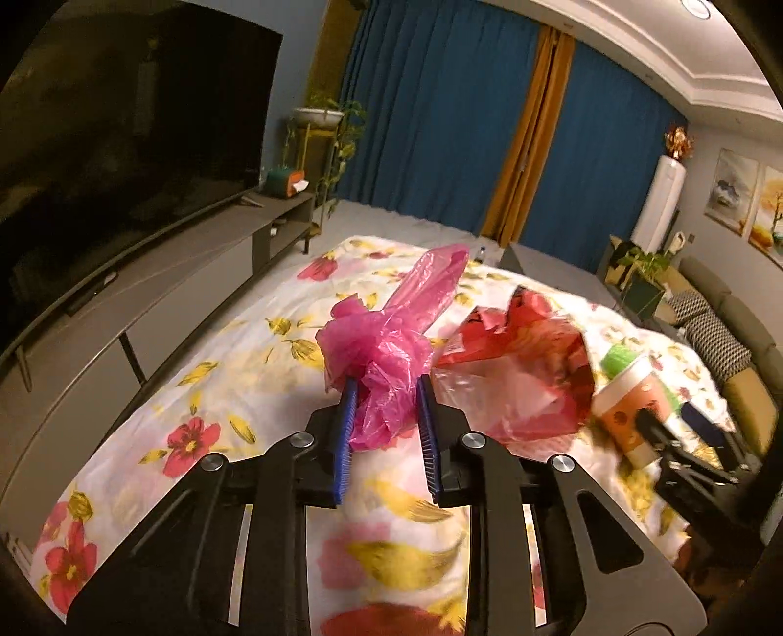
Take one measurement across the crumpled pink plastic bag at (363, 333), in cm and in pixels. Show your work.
Physical size ≈ 4.5 cm
Endpoints: (327, 322), (430, 355)
Size in pixels = √((430 - 327)² + (355 - 322)²) = 108 px
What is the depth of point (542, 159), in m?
2.25
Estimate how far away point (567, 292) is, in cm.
116.6
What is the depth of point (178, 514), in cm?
4.3
